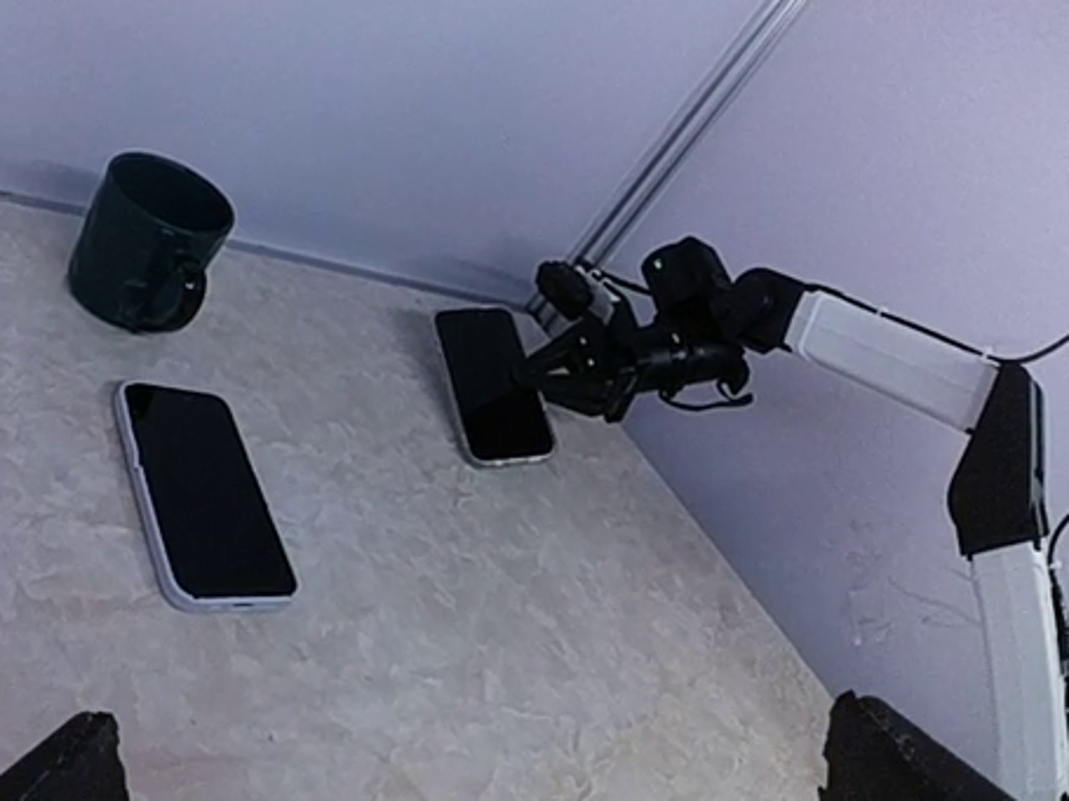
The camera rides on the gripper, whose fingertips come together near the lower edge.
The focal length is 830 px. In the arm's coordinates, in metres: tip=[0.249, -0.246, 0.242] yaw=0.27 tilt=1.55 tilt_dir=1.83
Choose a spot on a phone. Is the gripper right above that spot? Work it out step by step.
Phone: at (219, 560)
Going straight down, the gripper lands: below the picture
Gap right in the picture ≈ 0.000 m
Gap up in the picture ≈ 0.239 m
Picture right, in the arm's axes = (cos(yaw), sin(yaw)) = (cos(0.27), sin(0.27)) = (0.964, 0.267)
Picture up, in the arm's axes = (-sin(yaw), cos(yaw)) = (-0.267, 0.964)
Move = gap right * picture right + gap up * picture up = 0.000 * (0.964, 0.267) + 0.239 * (-0.267, 0.964) = (-0.064, 0.230) m
Goal = tip + move = (0.249, -0.246) + (-0.064, 0.230) = (0.185, -0.016) m
Length of the move = sqrt((-0.064)^2 + 0.230^2) = 0.239 m
Lined up (within 0.02 m)? 0.239 >= 0.02, so no
